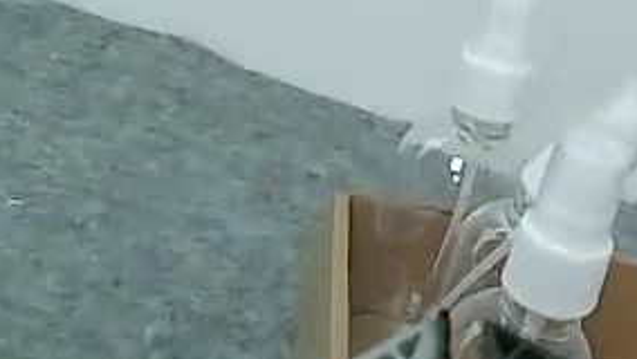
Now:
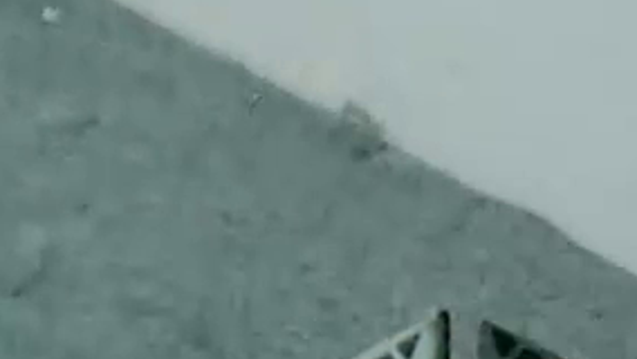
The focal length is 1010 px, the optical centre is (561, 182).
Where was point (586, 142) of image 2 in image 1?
out of view
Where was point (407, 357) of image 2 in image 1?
on the gripper
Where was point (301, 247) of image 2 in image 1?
out of view
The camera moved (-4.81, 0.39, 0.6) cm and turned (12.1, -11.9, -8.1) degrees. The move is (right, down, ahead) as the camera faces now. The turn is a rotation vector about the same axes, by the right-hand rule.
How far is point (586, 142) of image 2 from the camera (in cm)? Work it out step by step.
In image 1: out of view, so can't triangulate
Depth: about 50.4 cm
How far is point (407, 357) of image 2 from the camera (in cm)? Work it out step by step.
In image 1: it moves with the camera, so can't triangulate
Depth: about 12.4 cm
